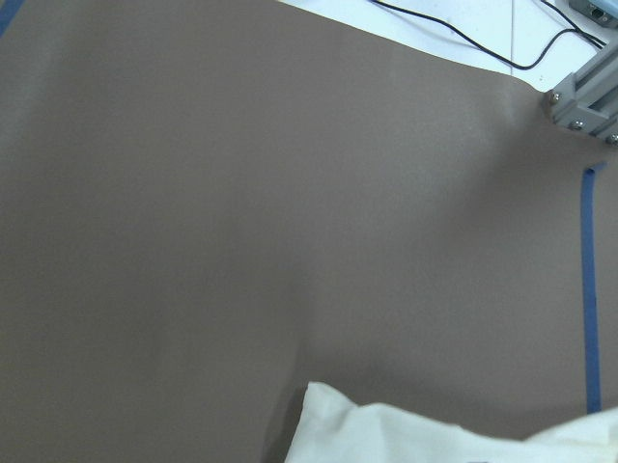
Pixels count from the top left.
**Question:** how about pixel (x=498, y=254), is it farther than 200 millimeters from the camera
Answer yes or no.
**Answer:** yes

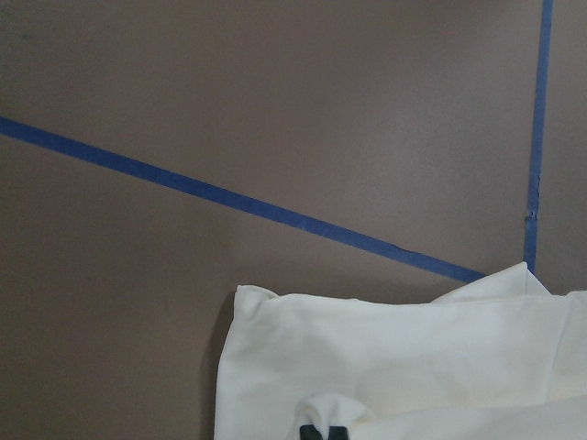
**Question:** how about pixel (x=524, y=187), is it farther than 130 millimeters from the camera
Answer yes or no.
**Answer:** yes

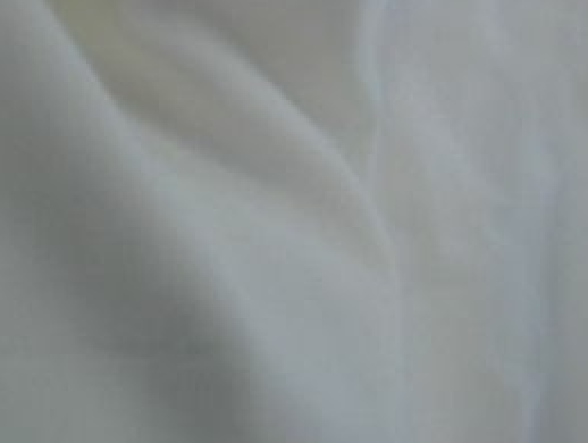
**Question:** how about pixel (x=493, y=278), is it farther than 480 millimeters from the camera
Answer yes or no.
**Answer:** no

